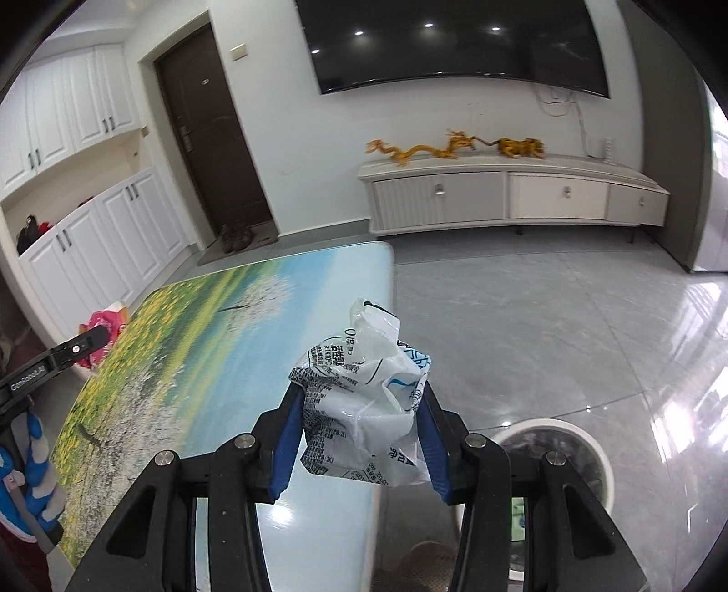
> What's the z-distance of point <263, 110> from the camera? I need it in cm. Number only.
110.4
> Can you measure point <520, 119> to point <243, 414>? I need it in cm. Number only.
159.2
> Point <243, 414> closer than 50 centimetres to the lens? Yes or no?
yes
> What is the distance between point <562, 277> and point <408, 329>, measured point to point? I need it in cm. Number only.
72.1
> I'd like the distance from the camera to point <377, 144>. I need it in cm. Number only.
107.1
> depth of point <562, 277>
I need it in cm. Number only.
94.0
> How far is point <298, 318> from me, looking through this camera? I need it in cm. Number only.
33.0
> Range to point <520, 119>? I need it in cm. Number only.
96.1
